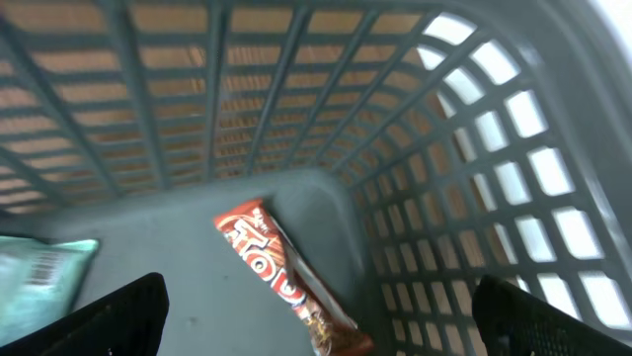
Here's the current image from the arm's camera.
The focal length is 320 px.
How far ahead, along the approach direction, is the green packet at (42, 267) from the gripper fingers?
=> 11.0 centimetres
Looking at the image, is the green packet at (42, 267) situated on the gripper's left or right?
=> Left
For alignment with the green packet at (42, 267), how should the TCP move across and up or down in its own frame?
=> 20.3 centimetres left and 8.9 centimetres down
